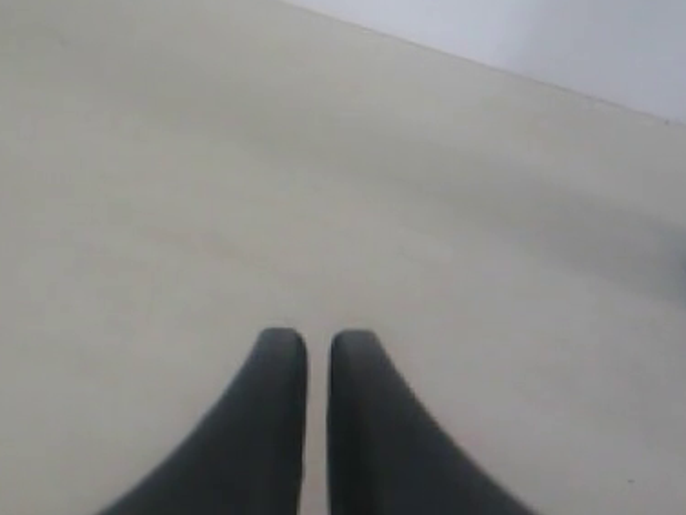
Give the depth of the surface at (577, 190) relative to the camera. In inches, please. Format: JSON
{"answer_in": 22.5}
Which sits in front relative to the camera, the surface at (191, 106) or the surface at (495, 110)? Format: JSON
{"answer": "surface at (191, 106)"}
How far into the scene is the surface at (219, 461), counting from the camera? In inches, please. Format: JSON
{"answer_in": 3.2}
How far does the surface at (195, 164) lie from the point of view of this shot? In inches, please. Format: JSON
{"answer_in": 19.0}
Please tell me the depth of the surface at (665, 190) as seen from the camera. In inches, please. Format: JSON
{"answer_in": 23.7}
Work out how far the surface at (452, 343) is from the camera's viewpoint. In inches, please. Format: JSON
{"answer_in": 16.7}
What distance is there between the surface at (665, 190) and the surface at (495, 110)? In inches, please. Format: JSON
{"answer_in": 5.0}
